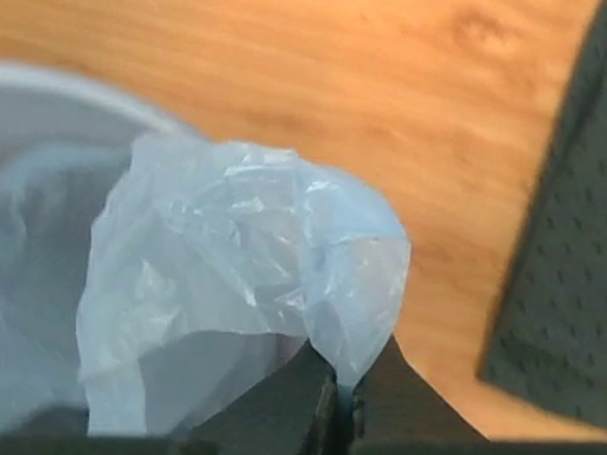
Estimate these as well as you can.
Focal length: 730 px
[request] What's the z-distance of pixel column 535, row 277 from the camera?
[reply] 47.8 centimetres.
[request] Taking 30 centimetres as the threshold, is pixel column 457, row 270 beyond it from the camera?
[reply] Yep.
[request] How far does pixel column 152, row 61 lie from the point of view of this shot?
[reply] 51.9 centimetres.
